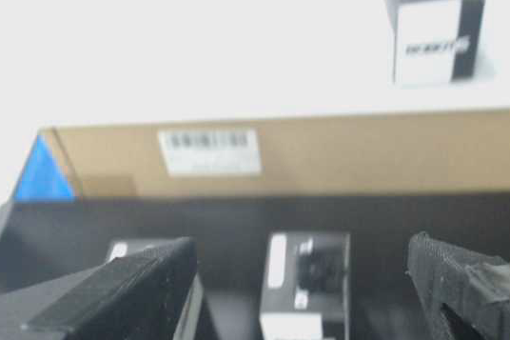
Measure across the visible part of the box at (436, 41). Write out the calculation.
Real size ≈ 4.7 cm
Edges: (395, 41), (478, 41)
Size in the image = 478 - 395 = 83 px
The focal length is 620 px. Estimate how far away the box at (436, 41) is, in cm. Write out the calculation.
Distance = focal length × real size / size in the image = 620 × 4.7 / 83 = 35.1 cm
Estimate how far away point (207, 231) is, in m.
0.452
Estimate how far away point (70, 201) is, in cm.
48.5
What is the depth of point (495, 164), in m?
0.439
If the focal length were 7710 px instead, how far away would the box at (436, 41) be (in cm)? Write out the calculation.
Distance = focal length × real size / size in the image = 7710 × 4.7 / 83 = 436.6 cm
